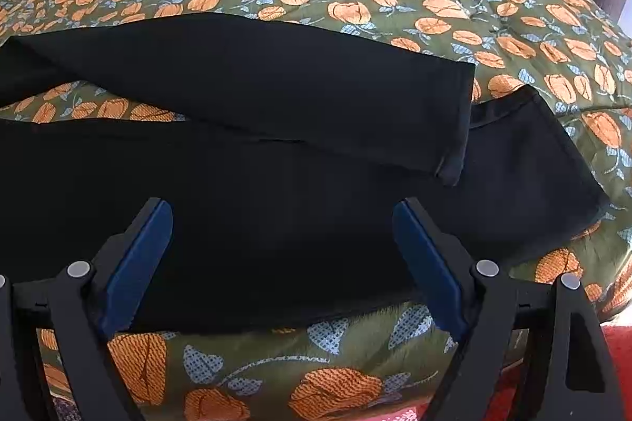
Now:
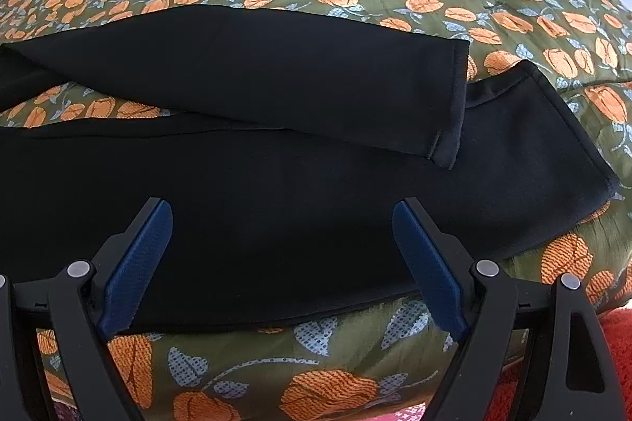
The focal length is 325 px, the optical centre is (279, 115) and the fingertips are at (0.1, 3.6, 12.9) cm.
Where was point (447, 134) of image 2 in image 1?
[453, 153]
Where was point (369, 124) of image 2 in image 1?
[379, 140]
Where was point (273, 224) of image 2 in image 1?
[287, 231]
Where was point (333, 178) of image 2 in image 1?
[343, 190]
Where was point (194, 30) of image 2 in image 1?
[208, 37]
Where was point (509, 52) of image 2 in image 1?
[512, 76]
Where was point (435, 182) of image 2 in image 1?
[440, 198]
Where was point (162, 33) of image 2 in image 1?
[176, 39]
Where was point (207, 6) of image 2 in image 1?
[222, 15]
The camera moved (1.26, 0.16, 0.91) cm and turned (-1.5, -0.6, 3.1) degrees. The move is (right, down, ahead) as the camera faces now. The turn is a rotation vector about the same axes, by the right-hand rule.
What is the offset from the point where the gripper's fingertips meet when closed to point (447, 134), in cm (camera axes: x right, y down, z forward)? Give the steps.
Match in image 1: (453, 153)
Lens distortion: too large to triangulate
Estimated depth ≈ 17.3 cm
Right of the camera ≈ 9.9 cm
Down from the camera ≈ 1.1 cm
From the fingertips = (right, down, depth) − fingertips = (9.9, 1.1, 17.3) − (0.1, 3.6, 12.9) = (9.8, -2.5, 4.4) cm
If I closed now, would that point be between the fingertips? no
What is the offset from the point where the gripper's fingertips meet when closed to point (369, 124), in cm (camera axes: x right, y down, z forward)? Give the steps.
Match in image 1: (379, 140)
Lens distortion: too large to triangulate
Estimated depth ≈ 19.3 cm
Right of the camera ≈ 5.5 cm
Down from the camera ≈ 0.6 cm
From the fingertips = (right, down, depth) − fingertips = (5.5, 0.6, 19.3) − (0.1, 3.6, 12.9) = (5.4, -3.0, 6.4) cm
If I closed now, would that point be between the fingertips? no
